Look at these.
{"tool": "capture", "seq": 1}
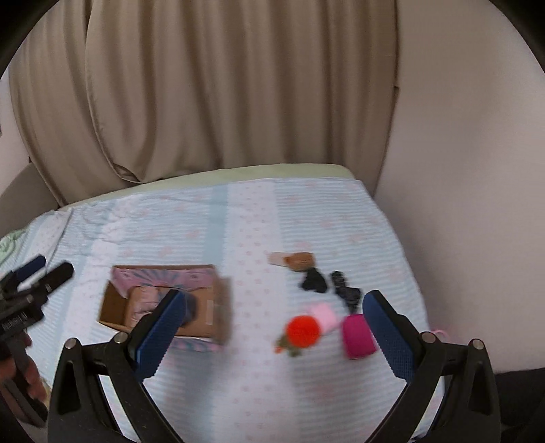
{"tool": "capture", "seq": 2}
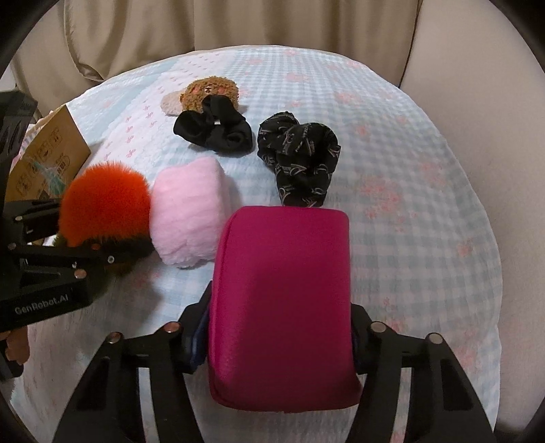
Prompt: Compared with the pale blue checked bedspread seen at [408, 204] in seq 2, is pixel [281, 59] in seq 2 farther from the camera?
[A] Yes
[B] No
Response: [A]

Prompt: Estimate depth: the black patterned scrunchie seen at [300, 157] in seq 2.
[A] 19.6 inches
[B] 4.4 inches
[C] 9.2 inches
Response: [B]

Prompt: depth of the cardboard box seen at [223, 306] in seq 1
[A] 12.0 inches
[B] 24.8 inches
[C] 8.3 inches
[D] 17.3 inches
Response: [D]

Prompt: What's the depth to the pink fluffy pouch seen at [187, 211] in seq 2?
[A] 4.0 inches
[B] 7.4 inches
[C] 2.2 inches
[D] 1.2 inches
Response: [A]

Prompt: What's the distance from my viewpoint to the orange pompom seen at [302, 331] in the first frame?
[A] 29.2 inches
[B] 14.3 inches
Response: [B]

